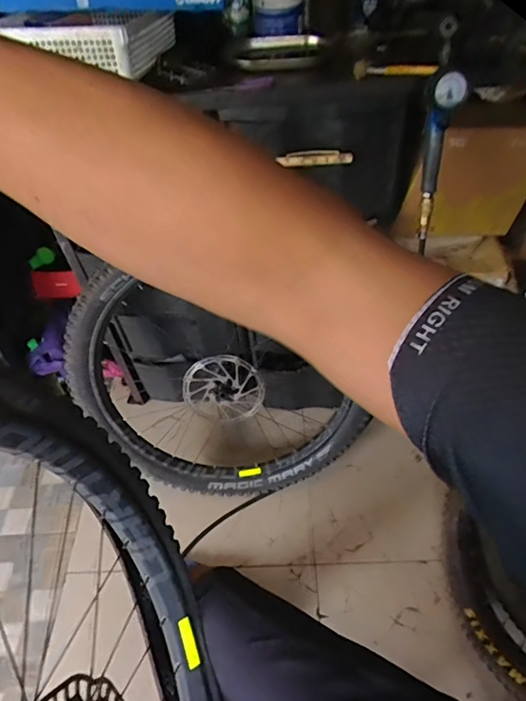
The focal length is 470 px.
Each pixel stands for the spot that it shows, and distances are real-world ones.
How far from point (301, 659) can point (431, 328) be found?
47.0 cm

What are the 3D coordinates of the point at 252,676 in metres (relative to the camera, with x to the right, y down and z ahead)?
(-0.011, 0.362, 0.517)

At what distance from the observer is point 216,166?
0.180m

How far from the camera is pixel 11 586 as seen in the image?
110.0 centimetres

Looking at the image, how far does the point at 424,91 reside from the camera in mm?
715

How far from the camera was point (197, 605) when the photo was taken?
1.892ft

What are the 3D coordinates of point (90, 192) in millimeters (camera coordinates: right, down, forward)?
(-69, -64, 187)

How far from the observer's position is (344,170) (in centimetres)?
91.2

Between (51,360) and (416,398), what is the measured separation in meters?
1.255

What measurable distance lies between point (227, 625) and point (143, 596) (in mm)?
107

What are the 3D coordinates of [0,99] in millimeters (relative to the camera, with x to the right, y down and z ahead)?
(-98, -94, 174)

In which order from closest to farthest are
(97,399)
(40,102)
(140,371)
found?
(40,102) → (97,399) → (140,371)

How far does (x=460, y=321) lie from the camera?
0.184 meters

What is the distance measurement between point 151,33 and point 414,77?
44.9 cm

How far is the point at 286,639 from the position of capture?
20.56 inches

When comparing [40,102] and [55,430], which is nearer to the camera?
[40,102]

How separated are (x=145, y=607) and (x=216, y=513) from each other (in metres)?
0.622

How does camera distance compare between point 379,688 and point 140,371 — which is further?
point 140,371

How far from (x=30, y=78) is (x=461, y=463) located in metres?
0.226

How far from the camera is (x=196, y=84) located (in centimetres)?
81.2

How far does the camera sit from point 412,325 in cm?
18.6

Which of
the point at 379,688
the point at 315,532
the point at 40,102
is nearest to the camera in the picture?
the point at 40,102

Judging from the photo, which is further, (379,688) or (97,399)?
(97,399)
